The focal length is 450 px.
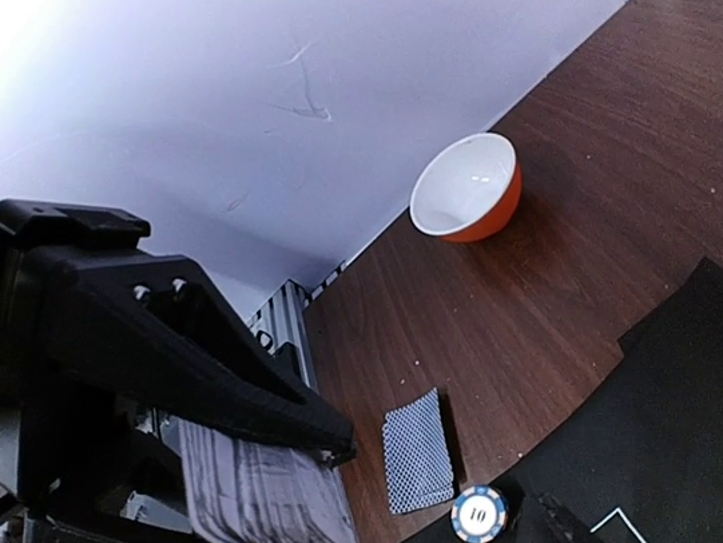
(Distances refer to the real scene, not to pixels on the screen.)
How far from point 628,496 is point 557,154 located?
320 mm

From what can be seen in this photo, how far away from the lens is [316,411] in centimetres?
11.2

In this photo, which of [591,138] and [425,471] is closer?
[425,471]

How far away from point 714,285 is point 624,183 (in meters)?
0.131

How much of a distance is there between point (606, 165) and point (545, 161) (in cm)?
7.0

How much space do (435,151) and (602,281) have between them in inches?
12.97

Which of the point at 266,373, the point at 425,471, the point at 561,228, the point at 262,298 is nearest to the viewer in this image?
the point at 266,373

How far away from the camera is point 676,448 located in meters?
0.214

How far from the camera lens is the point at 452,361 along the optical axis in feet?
1.263

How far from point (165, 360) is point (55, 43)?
1.733 feet

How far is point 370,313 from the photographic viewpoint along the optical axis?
0.497 meters

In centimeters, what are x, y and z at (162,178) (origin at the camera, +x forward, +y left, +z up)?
(53.7, 25.5, 11.9)

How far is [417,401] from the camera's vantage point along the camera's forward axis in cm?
38.3

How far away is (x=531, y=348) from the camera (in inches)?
13.17

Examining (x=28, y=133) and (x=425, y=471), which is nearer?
(x=425, y=471)

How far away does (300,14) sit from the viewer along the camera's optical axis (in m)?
0.454

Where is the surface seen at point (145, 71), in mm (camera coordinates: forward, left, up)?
(453, 253, 232)

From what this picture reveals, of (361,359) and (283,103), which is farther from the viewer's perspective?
(283,103)

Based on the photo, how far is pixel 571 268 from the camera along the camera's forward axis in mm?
342

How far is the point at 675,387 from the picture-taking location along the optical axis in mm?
233

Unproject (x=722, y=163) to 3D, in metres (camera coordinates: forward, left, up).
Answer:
(0.274, -0.285, 0.087)

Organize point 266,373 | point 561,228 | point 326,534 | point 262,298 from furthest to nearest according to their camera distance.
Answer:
point 262,298
point 561,228
point 266,373
point 326,534

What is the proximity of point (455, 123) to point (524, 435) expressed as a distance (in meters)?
0.410
